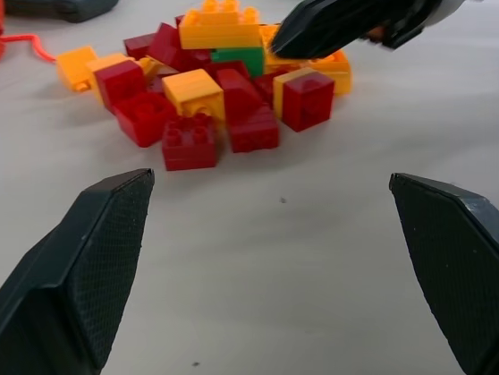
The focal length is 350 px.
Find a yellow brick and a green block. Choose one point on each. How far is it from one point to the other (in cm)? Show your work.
Yellow brick: pixel (73, 74), depth: about 28.9 cm
Green block: pixel (252, 56), depth: about 26.1 cm
Offset across the image: about 14.7 cm
Depth offset = 28.9 - 26.1 = 2.8 cm
Total distance = sqrt(offset across the image^2 + depth offset^2) = sqrt(14.7^2 + 2.8^2) = 15.0 cm
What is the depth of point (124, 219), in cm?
7.8
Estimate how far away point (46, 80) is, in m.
0.338
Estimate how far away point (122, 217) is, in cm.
7.7
